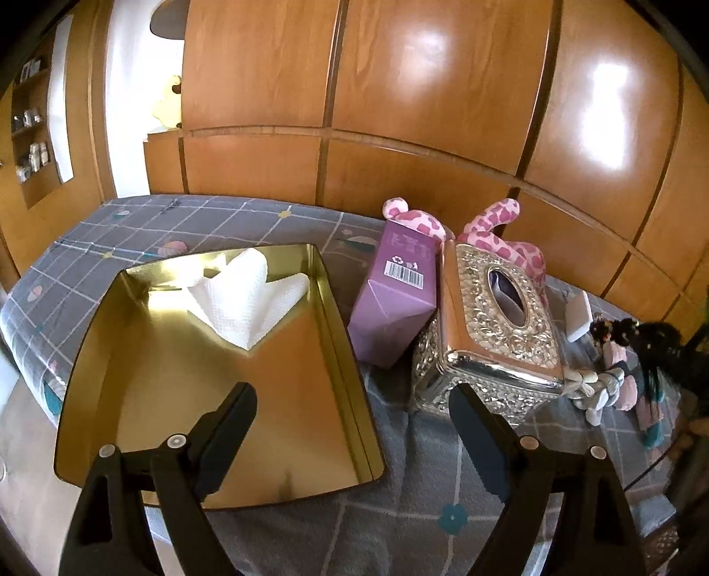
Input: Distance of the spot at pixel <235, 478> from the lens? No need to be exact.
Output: 17 cm
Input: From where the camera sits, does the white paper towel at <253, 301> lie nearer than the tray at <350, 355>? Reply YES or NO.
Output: NO
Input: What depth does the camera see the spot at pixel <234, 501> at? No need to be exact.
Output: 16 cm
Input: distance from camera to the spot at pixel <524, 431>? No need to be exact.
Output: 23 cm
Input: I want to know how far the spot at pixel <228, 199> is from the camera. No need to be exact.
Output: 53 cm
